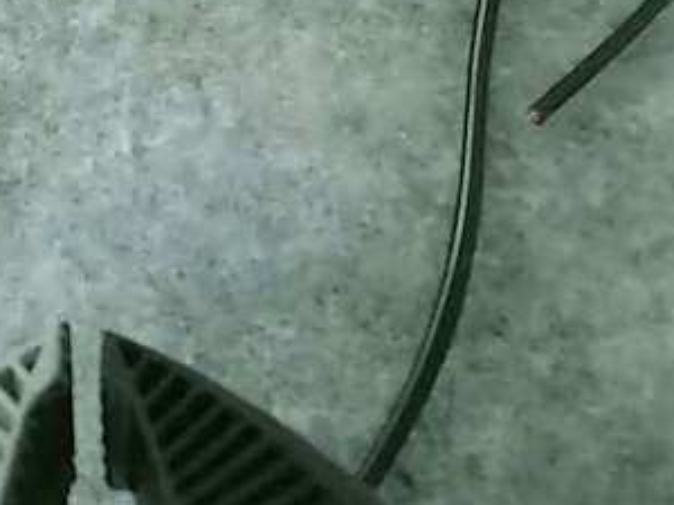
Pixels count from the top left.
(1) As seen in the photo, which lies farther from the camera: the spot at 578,198 or the spot at 277,492? Return JSON.
Solution: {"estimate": "spot at 578,198"}
